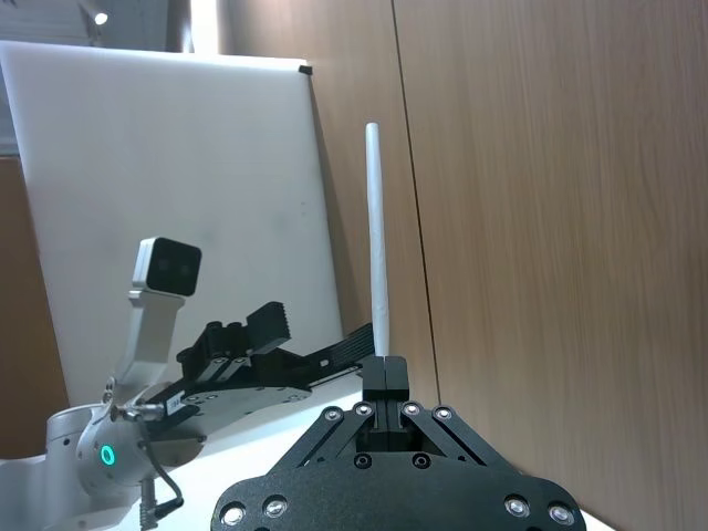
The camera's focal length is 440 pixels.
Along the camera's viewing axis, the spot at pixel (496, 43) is 46 cm out.
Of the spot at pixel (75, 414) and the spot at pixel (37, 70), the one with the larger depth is the spot at pixel (37, 70).
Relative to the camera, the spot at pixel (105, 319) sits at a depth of 77 cm.
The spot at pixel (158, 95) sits 79 cm from the camera.
